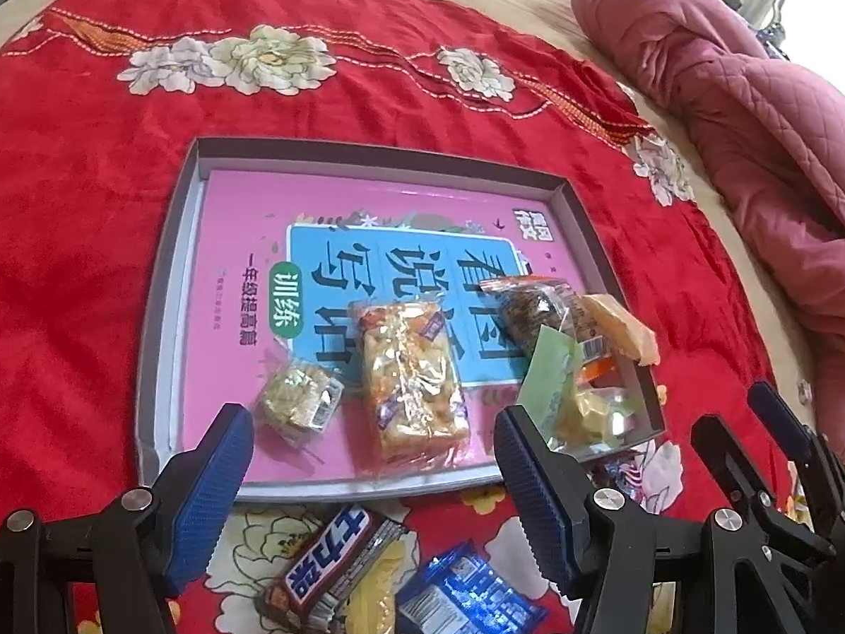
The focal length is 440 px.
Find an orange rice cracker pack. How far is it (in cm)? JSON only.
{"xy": [412, 386], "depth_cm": 20.7}
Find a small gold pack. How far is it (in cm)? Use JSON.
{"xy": [299, 397], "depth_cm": 19.7}
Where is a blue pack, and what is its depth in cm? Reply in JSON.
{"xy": [468, 616], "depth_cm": 16.5}
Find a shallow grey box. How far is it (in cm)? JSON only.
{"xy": [168, 266], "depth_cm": 22.5}
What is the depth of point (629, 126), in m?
0.443
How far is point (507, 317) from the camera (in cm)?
27.4
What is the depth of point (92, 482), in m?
0.162
